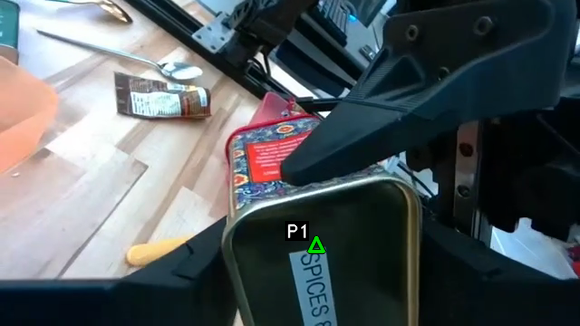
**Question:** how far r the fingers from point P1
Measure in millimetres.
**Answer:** 36 millimetres

